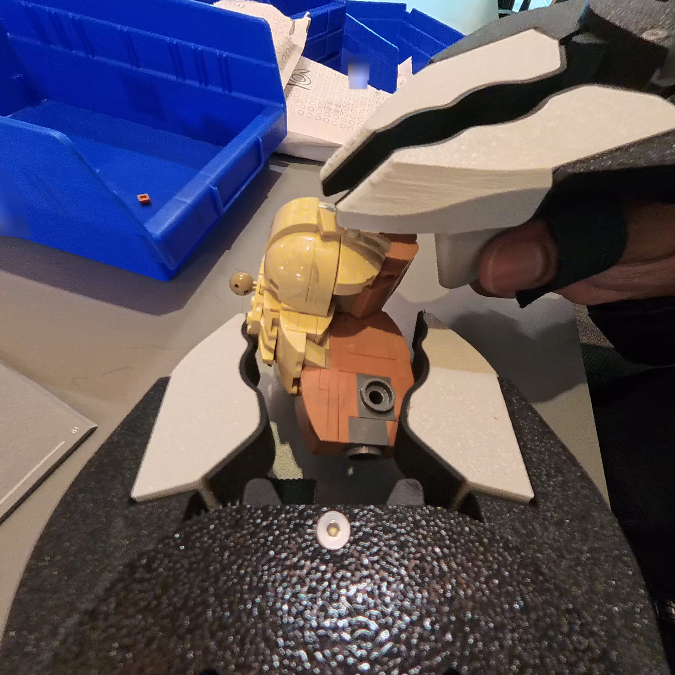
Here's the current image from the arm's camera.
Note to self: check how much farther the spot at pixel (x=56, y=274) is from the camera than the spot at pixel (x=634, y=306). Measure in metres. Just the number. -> 0.047
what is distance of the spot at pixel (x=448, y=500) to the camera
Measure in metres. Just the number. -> 0.064
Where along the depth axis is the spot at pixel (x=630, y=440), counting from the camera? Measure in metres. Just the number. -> 0.176
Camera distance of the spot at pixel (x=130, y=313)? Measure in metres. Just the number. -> 0.192
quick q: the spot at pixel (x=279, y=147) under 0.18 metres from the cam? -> no
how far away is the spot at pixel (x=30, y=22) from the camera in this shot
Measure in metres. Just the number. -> 0.262
